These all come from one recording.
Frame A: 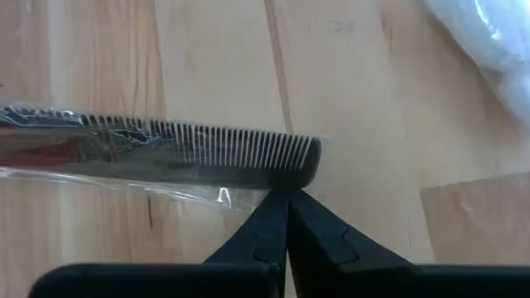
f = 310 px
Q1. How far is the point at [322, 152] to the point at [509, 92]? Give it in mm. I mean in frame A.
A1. Roughly 68 millimetres in a straight line.

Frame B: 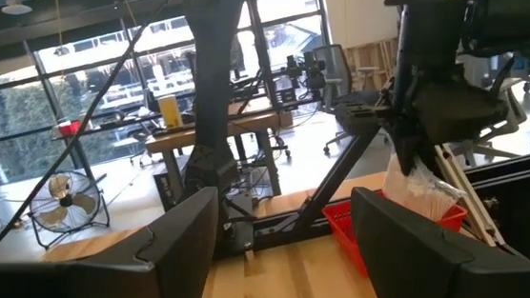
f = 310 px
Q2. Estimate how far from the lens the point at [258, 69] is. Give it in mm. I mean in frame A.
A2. 109 millimetres from the camera.

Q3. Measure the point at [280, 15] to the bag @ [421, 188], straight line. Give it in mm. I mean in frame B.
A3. Around 3802 millimetres.

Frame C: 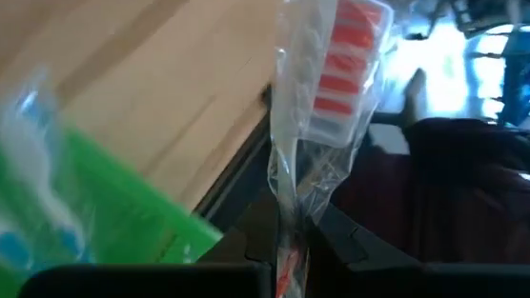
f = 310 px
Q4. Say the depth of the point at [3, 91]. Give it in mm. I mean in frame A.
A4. Roughly 109 millimetres from the viewpoint.

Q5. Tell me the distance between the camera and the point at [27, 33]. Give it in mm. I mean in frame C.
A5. About 165 millimetres.

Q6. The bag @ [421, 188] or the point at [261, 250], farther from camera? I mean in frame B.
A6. Looks like the point at [261, 250].

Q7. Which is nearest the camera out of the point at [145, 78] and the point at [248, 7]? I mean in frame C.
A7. It looks like the point at [145, 78] is nearer.

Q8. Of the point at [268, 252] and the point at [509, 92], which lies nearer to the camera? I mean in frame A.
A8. The point at [268, 252].

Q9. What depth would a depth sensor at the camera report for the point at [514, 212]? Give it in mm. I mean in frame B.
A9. It's 494 millimetres away.

